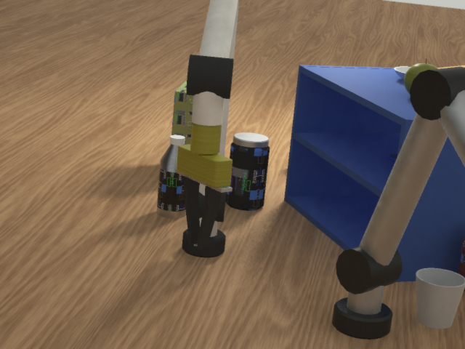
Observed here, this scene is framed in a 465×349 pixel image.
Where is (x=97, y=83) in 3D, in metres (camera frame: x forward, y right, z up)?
(3.320, -0.423, 0.286)

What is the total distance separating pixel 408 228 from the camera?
6.159 ft

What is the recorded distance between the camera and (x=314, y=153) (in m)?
2.291

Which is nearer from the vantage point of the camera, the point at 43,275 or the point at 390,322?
the point at 390,322

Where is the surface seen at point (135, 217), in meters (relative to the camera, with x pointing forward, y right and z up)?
(2.109, -0.193, -0.086)

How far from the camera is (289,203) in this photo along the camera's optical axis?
7.505 ft

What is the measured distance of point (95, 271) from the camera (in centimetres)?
181.7

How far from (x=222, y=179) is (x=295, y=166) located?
0.721m

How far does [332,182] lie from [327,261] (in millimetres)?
386

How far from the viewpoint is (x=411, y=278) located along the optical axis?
1911 millimetres

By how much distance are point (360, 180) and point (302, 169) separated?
33.0 cm

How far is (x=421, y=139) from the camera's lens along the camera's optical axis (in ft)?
5.016

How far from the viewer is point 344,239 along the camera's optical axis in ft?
6.758

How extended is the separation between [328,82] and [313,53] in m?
2.199

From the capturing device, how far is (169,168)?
2098 mm

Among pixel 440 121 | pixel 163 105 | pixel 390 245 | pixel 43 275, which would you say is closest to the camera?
pixel 440 121

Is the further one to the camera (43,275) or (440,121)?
(43,275)
